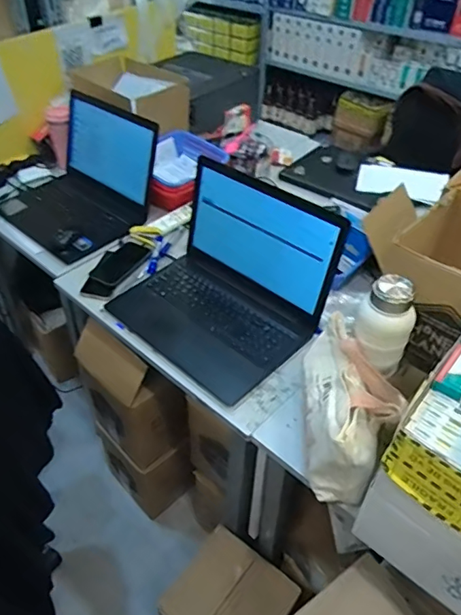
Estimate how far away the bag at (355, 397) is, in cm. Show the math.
Endpoints: (338, 311), (338, 503)
Physical span ≈ 29.6 cm
Span in the image = 503 − 311 = 192 px
Focal length ≈ 500 px
Distance = focal length × physical span / span in the image = 500 × 29.6 / 192 = 77.1 cm
